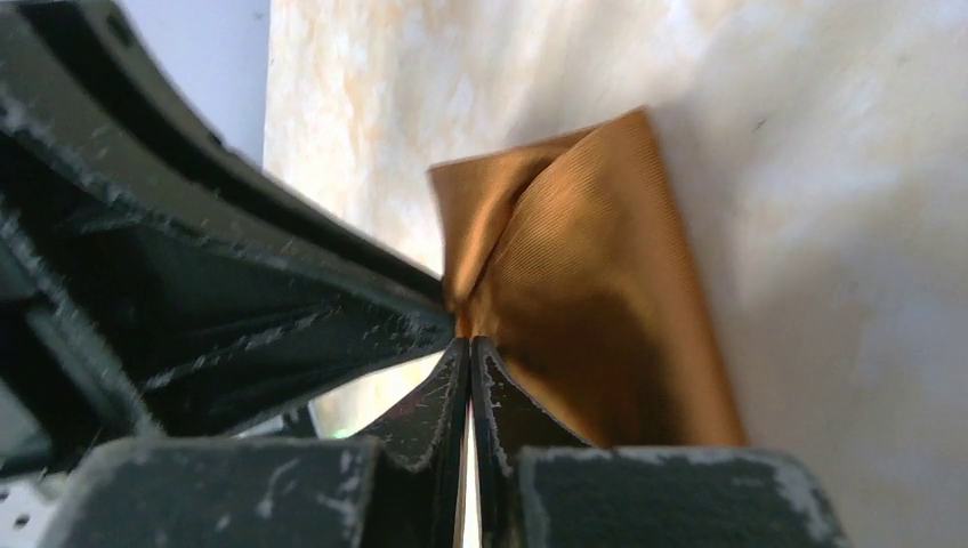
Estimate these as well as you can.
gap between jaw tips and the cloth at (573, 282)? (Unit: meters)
Around 0.041 m, I'd say.
